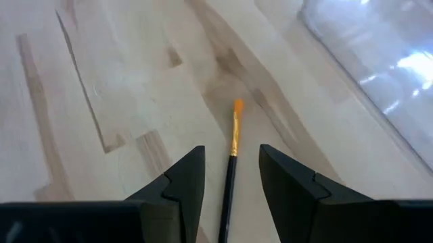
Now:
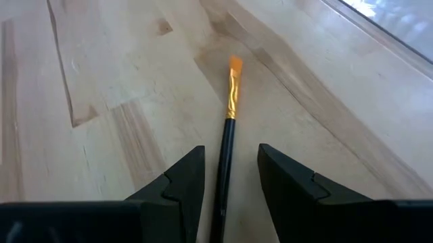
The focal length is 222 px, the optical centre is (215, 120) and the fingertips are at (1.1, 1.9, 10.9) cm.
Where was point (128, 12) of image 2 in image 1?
[140, 38]
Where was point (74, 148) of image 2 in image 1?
[109, 172]
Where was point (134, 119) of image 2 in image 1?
[156, 150]
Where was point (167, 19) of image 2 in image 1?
[177, 49]
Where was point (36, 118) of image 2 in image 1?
[72, 143]
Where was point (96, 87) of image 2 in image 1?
[120, 117]
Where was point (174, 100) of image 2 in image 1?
[187, 134]
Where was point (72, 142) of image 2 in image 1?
[107, 167]
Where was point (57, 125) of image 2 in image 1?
[91, 149]
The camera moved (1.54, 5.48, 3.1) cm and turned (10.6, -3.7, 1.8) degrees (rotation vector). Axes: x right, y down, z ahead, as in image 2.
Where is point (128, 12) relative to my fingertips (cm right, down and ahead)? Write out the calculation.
Same point in image 1: (140, 38)
Lens distortion: small
With the camera's turn undone = (140, 38) rotated by (-10.6, 3.7, -1.8) degrees = (157, 85)
Disparity in y = 85 − 12 = 73 px
Pixels from centre = 85 − 120 = -35 px
Depth = (focal length × move down − pixels from centre × move ahead) ÷ disparity = (222 × 5.48 − (-35) × 3.1) ÷ 73 = (1216.56 − (-108.5)) ÷ 73 = 1325.06 ÷ 73 = 18.2 cm
Right of the camera ≈ -7.2 cm
Down from the camera ≈ -9.0 cm
Offset = (right, down, depth) − fingertips = (-7.2, -9.0, 18.2) − (1.1, 1.9, 10.9) = (-8.3, -10.9, 7.3) cm
Between the fingers? no
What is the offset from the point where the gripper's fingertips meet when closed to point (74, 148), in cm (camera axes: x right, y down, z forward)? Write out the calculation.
Same point in image 1: (109, 172)
Lens distortion: small
With the camera's turn undone = (109, 172) rotated by (-10.6, 3.7, -1.8) degrees = (122, 219)
Disparity in y = 219 − 148 = 71 px
Pixels from centre = 219 − 120 = 99 px
Depth = (focal length × move down − pixels from centre × move ahead) ÷ disparity = (222 × 5.48 − 99 × 3.1) ÷ 71 = (1216.56 − 306.9) ÷ 71 = 909.66 ÷ 71 = 12.8 cm
Right of the camera = (x − centre x) × depth ÷ focal length = (74 − 215) × 12.8 ÷ 222 = -8.1 cm
Down from the camera = (y − centre y) × depth ÷ focal length = (148 − 120) × 12.8 ÷ 222 = 1.6 cm
Offset = (right, down, depth) − fingertips = (-8.1, 1.6, 12.8) − (1.1, 1.9, 10.9) = (-9.2, -0.3, 1.9) cm
Between the fingers? no
